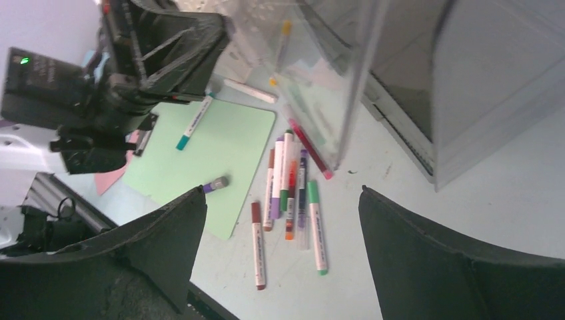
- Relative to the purple marker at (220, 183), which way, right or left in the camera view, is the gripper's sideways misalignment?
A) right
B) left
- A) right
- If this image loads line by line from the top down, which of the white marker at (269, 98) or the purple marker at (220, 183) appears on screen first?
A) the purple marker
B) the white marker
- B) the white marker
- Reading the image from its top edge downward, does the purple marker at (220, 183) come after the white marker at (269, 98)?
A) no
B) yes
- B) yes
